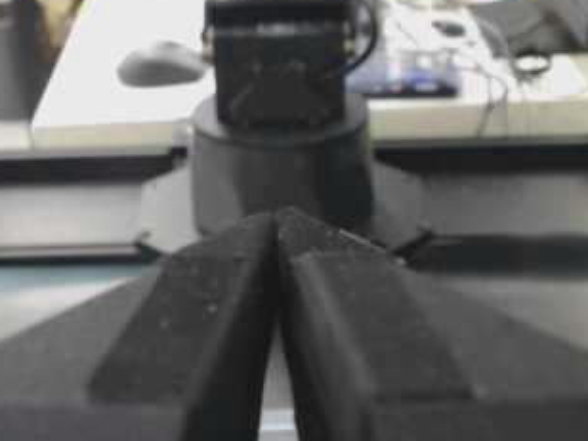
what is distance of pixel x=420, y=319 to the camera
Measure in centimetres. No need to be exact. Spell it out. Eleven centimetres.
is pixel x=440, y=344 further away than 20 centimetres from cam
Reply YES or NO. NO.
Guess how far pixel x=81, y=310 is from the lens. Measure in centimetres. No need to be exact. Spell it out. Eleven centimetres.
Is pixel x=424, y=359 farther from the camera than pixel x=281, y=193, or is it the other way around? Pixel x=281, y=193.
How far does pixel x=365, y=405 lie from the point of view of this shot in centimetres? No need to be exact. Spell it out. Nine centimetres.
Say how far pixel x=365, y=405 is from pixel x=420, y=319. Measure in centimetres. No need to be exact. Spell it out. Two centimetres.
